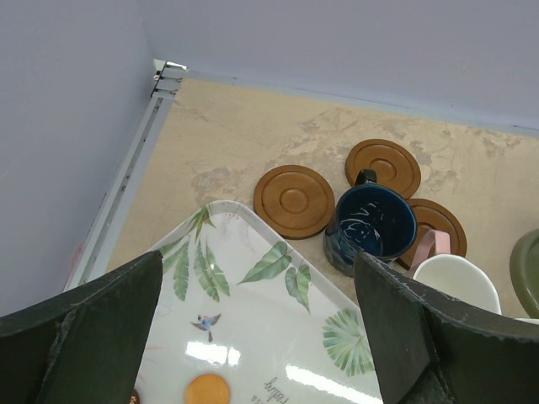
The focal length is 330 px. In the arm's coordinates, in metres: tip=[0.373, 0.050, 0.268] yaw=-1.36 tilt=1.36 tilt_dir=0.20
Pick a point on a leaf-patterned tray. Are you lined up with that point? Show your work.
Leaf-patterned tray: at (248, 315)
Where the gripper would land if it went straight down: (251, 336)
Gap right in the image ≈ -0.003 m
Gap up in the image ≈ 0.022 m
Image right, in the arm's axes = (cos(yaw), sin(yaw)) = (cos(-1.36), sin(-1.36)) = (0.209, -0.978)
Image up, in the arm's axes = (-sin(yaw), cos(yaw)) = (0.978, 0.209)
Move = gap right × image right + gap up × image up = -0.003 × (0.209, -0.978) + 0.022 × (0.978, 0.209) = (0.021, 0.008) m
New position = tip + move = (0.373, 0.050) + (0.021, 0.008) = (0.394, 0.058) m
Length of the move = √(0.021² + 0.008²) = 0.022 m
Lined up (within 0.02 m)? 0.022 ≥ 0.02, so no
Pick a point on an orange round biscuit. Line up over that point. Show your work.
Orange round biscuit: at (208, 389)
Where the gripper would land if it went straight down: (251, 336)
Gap right in the image ≈ -0.041 m
Gap up in the image ≈ -0.052 m
Image right, in the arm's axes = (cos(yaw), sin(yaw)) = (cos(-1.36), sin(-1.36)) = (0.209, -0.978)
Image up, in the arm's axes = (-sin(yaw), cos(yaw)) = (0.978, 0.209)
Move = gap right × image right + gap up × image up = -0.041 × (0.209, -0.978) + (-0.052) × (0.978, 0.209) = (-0.059, 0.029) m
New position = tip + move = (0.373, 0.050) + (-0.059, 0.029) = (0.314, 0.079) m
Length of the move = √((-0.059)² + 0.029²) = 0.066 m
Lined up before the move (within 0.02 m)? 0.066 ≥ 0.02, so no
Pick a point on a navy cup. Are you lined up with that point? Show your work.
Navy cup: at (373, 220)
Where the gripper would land if it went straight down: (251, 336)
Gap right in the image ≈ 0.146 m
Gap up in the image ≈ 0.130 m
Image right, in the arm's axes = (cos(yaw), sin(yaw)) = (cos(-1.36), sin(-1.36)) = (0.209, -0.978)
Image up, in the arm's axes = (-sin(yaw), cos(yaw)) = (0.978, 0.209)
Move = gap right × image right + gap up × image up = 0.146 × (0.209, -0.978) + 0.130 × (0.978, 0.209) = (0.158, -0.116) m
New position = tip + move = (0.373, 0.050) + (0.158, -0.116) = (0.531, -0.066) m
Length of the move = √(0.158² + (-0.116)²) = 0.196 m
Lined up (within 0.02 m)? 0.196 ≥ 0.02, so no
